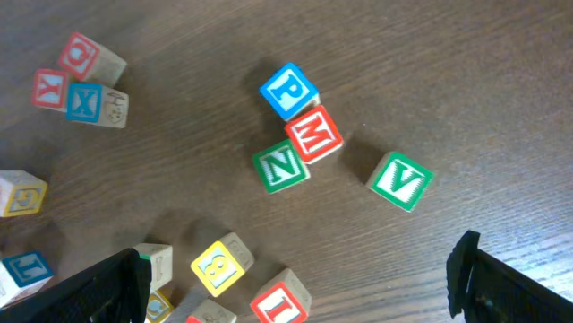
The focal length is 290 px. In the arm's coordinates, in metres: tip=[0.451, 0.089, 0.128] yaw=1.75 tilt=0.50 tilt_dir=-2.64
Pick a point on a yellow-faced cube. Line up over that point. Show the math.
Yellow-faced cube: pixel (226, 260)
Where the gripper would land: (314, 213)
Error right in the image ≈ -0.060 m
Error up in the image ≈ -0.031 m
Image right, in the arm's axes = (cos(yaw), sin(yaw)) = (cos(1.75), sin(1.75)) = (-0.178, 0.984)
Image up, in the arm's axes = (-sin(yaw), cos(yaw)) = (-0.984, -0.178)
Move = error right × image right + error up × image up = -0.060 × (-0.178, 0.984) + (-0.031) × (-0.984, -0.178) = (0.041, -0.054) m
Target = tip + move = (0.451, 0.089) + (0.041, -0.054) = (0.492, 0.035) m
Distance to move = √(0.041² + (-0.054)²) = 0.068 m
Lined up already (within 0.02 m)? 0.068 ≥ 0.02, so no
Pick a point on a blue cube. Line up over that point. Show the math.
Blue cube: pixel (289, 91)
Where the gripper would land: (314, 213)
Error right in the image ≈ -0.015 m
Error up in the image ≈ 0.088 m
Image right, in the arm's axes = (cos(yaw), sin(yaw)) = (cos(1.75), sin(1.75)) = (-0.178, 0.984)
Image up, in the arm's axes = (-sin(yaw), cos(yaw)) = (-0.984, -0.178)
Move = error right × image right + error up × image up = -0.015 × (-0.178, 0.984) + 0.088 × (-0.984, -0.178) = (-0.084, -0.030) m
Target = tip + move = (0.451, 0.089) + (-0.084, -0.030) = (0.367, 0.059) m
Distance to move = √((-0.084)² + (-0.030)²) = 0.089 m
Lined up already (within 0.02 m)? 0.089 ≥ 0.02, so no
